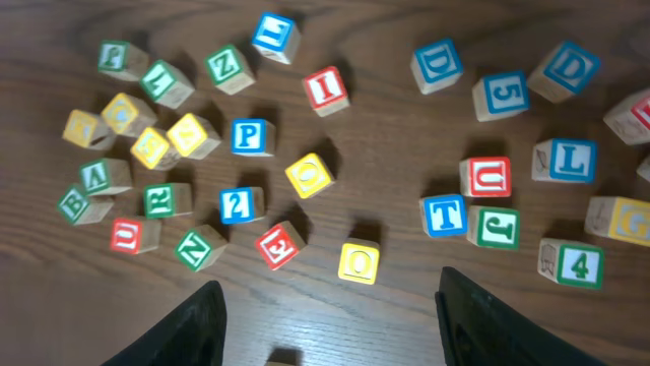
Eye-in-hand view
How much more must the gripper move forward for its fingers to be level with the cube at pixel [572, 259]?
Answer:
12.7 cm
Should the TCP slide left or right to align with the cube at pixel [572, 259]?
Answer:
right
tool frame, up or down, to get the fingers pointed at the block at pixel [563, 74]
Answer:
up
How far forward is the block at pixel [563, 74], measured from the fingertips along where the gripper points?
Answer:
18.8 cm
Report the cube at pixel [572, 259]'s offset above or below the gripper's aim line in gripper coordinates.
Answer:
down by 8.3 cm
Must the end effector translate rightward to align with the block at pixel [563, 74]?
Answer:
yes
